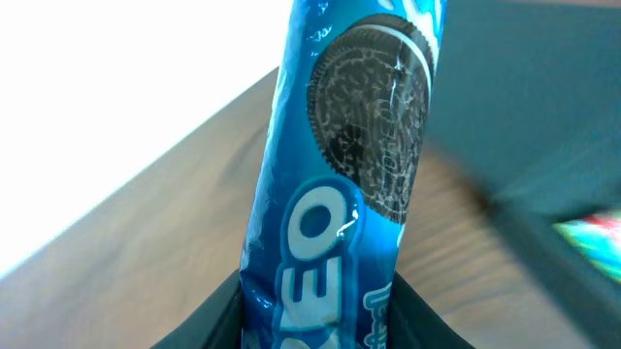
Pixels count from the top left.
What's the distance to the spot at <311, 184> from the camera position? Approximately 2.9 inches
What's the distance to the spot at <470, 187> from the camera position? Approximately 11.5 inches
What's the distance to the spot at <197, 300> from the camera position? Approximately 13.0 inches
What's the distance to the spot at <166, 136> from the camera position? Approximately 16.6 inches
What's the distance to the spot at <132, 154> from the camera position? Approximately 16.5 inches
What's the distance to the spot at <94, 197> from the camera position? Approximately 16.7 inches
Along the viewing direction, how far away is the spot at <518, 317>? Approximately 9.7 inches
